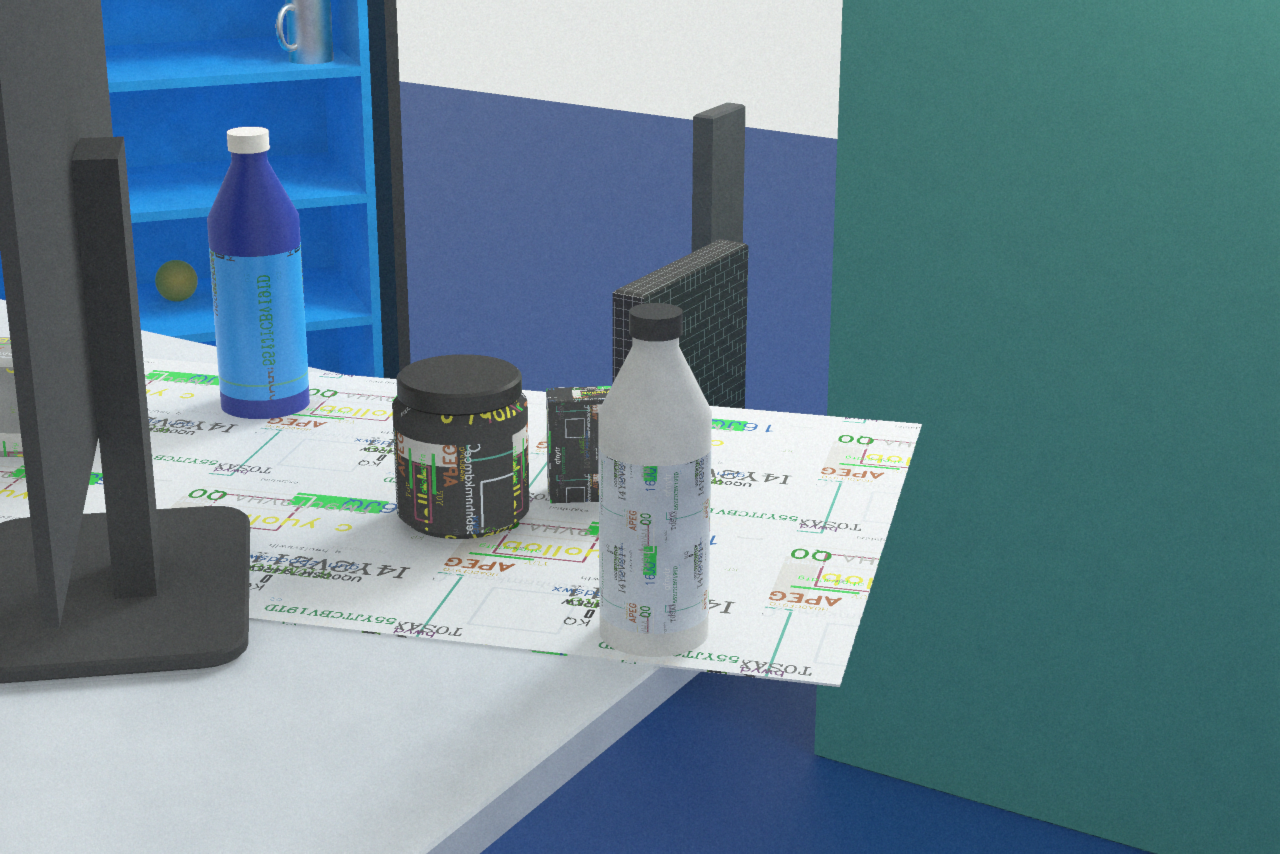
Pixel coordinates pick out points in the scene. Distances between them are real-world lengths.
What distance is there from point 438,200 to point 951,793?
10.370 ft

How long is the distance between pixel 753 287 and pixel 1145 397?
2442 mm

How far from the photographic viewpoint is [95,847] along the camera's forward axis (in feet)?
3.337

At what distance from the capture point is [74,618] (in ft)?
4.023

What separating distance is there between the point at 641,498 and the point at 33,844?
14.67 inches

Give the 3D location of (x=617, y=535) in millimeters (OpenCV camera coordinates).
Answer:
(-13, 62, 1185)

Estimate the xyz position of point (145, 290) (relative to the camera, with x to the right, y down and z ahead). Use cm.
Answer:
(-80.9, -22.3, 339.2)

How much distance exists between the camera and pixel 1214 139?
2.262 meters

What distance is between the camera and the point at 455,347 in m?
4.393

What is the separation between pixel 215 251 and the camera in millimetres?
1529

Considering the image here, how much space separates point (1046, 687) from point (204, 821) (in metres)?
1.709

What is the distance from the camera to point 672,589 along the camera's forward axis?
3.904 ft

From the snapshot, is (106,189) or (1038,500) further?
(1038,500)

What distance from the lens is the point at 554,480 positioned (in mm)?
1408

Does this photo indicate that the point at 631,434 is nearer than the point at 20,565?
Yes

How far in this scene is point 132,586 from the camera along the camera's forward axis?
49.22 inches

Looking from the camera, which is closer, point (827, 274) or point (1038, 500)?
point (1038, 500)
